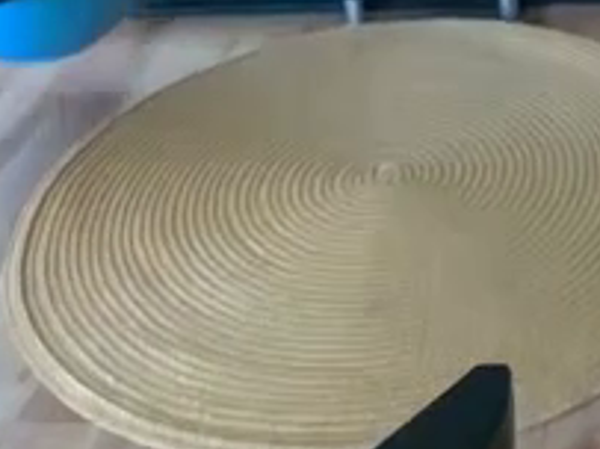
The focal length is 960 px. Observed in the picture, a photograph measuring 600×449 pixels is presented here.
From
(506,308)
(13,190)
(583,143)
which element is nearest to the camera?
(506,308)

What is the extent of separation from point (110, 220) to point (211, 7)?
259 mm

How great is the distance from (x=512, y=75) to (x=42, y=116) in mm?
289

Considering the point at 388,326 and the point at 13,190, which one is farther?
the point at 13,190

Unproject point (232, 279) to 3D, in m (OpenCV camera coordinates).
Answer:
(-0.029, 0.026, 0.476)

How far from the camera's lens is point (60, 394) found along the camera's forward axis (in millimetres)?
435

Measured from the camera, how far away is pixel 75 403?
43.0 cm

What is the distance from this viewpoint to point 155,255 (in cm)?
50.3

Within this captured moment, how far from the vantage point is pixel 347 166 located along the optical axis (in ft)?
1.76

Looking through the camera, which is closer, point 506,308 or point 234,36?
point 506,308

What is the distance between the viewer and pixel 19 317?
48.2cm

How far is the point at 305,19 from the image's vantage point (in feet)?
2.33

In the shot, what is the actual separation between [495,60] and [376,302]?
0.23 m

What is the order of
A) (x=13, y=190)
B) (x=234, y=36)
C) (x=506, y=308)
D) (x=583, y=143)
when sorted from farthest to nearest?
(x=234, y=36)
(x=13, y=190)
(x=583, y=143)
(x=506, y=308)

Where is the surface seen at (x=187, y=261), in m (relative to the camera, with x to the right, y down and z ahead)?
(-0.051, 0.018, 0.493)

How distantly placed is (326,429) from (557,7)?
38.8cm

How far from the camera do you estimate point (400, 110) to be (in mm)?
573

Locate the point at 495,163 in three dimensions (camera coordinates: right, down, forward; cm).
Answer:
(10.4, -3.3, 51.0)

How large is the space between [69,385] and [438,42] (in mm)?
328

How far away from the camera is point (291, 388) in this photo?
0.41m

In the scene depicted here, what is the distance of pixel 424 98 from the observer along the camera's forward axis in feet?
1.89

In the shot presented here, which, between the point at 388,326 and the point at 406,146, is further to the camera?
the point at 406,146

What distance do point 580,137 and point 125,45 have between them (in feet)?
1.12
